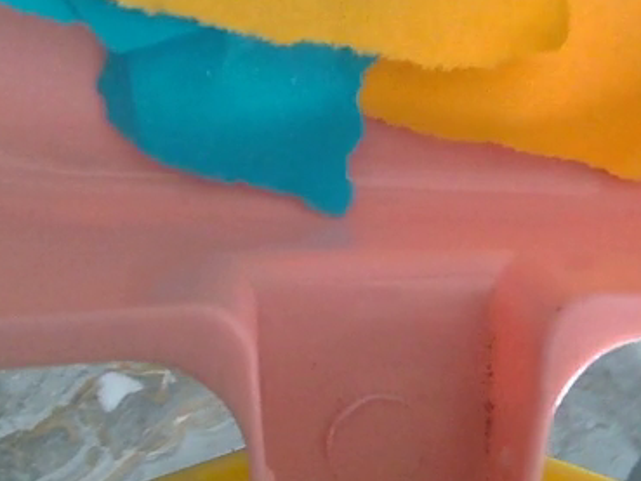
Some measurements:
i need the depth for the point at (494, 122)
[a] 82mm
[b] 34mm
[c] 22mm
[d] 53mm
[a]
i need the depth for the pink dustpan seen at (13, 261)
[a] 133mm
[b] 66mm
[b]
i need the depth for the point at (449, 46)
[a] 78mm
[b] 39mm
[a]
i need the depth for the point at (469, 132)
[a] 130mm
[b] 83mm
[b]
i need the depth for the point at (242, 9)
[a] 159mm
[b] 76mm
[b]
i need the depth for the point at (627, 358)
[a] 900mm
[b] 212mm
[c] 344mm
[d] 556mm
[d]
